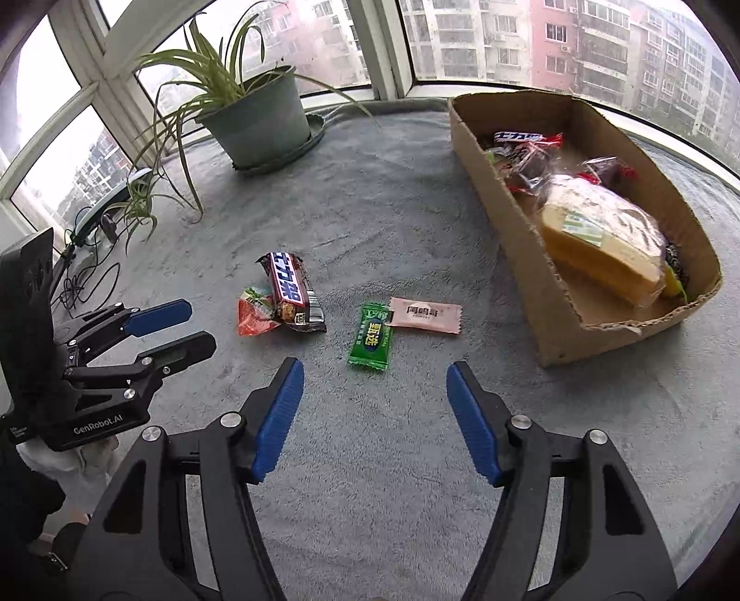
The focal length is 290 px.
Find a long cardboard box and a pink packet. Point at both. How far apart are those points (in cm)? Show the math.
Long cardboard box: pixel (576, 320), depth ≈ 10.0 cm
Pink packet: pixel (410, 314), depth ≈ 18.5 cm
Difference in the image plane ≈ 6.4 cm
Depth difference = 18.5 − 10.0 = 8.5 cm
Straight-line distance = √(difference in the image plane² + depth difference²) = √(6.4² + 8.5²) = 10.6 cm
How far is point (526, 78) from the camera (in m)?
0.281
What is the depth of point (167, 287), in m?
0.277
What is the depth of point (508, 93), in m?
0.218
